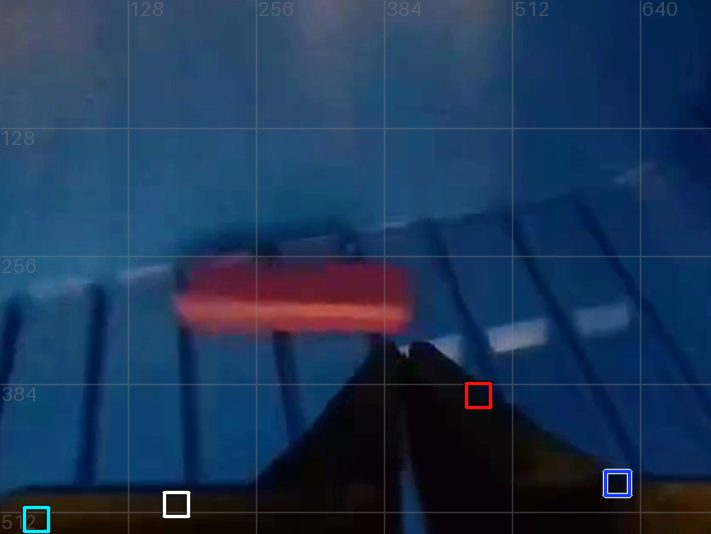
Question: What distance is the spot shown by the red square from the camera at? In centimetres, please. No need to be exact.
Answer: roughly 8 centimeters

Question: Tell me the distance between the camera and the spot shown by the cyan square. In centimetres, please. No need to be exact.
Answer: roughly 3 centimeters

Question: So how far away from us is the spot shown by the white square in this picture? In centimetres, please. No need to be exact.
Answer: roughly 3 centimeters

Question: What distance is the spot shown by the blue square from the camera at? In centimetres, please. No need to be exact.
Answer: roughly 4 centimeters

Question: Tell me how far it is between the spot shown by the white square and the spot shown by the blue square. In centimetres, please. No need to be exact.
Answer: roughly 3 centimeters

